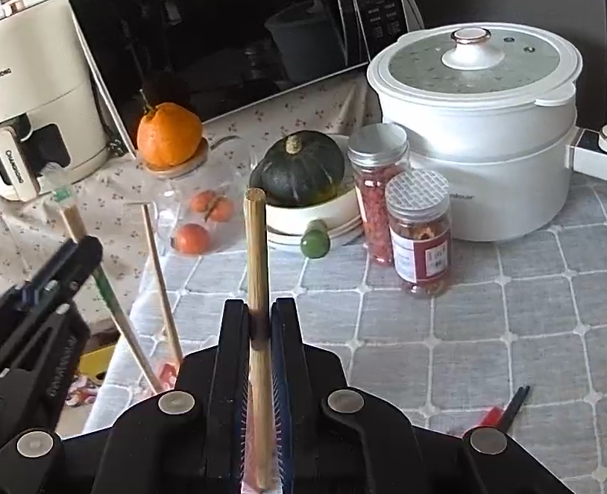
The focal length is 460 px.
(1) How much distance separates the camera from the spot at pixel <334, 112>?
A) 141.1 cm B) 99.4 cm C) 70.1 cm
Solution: C
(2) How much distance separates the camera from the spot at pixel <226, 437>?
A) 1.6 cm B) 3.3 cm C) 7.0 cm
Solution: C
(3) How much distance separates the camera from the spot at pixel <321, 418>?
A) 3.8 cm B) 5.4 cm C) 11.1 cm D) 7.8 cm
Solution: D
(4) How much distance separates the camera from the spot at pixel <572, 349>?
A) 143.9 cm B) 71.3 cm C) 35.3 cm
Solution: C
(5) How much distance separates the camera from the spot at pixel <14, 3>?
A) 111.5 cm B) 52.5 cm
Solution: B
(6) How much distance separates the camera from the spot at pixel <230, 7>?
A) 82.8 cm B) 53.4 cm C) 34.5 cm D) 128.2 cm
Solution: B
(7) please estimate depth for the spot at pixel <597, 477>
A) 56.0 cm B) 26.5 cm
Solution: B
